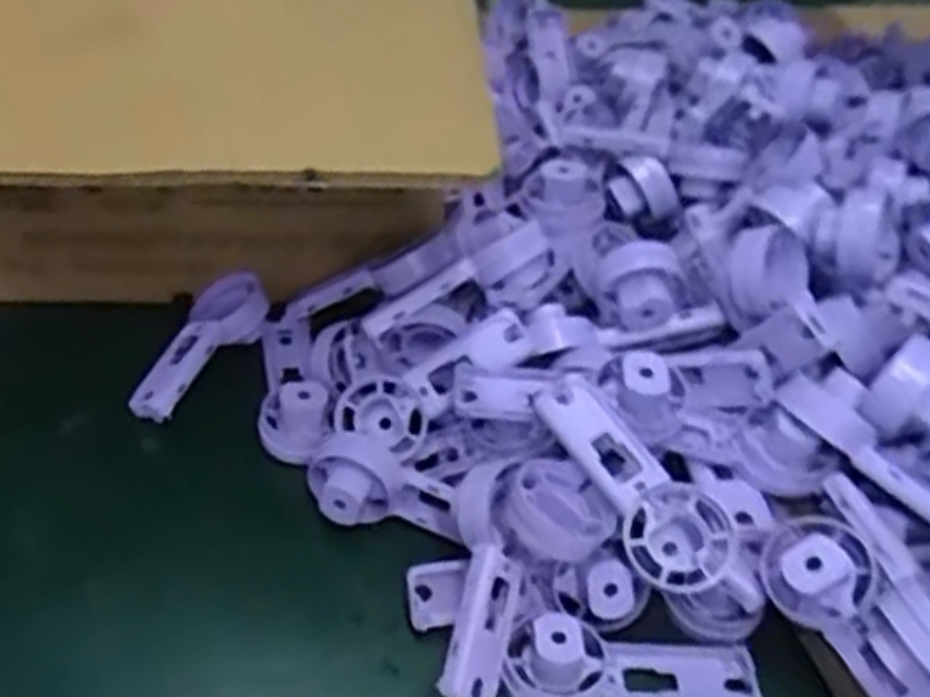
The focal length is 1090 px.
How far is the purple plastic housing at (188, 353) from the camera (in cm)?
53.5
